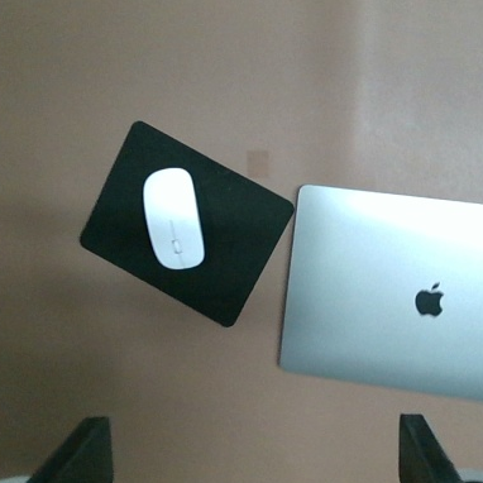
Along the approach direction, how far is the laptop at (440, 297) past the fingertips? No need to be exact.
It's 36 cm.
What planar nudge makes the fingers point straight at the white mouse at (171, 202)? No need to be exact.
That's 12 cm to the left and 7 cm up.
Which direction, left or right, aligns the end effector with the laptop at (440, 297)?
Right, I think.
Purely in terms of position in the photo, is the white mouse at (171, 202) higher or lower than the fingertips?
The white mouse at (171, 202) is higher in the photo.
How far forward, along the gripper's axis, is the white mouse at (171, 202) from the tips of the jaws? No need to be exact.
Approx. 37 cm.
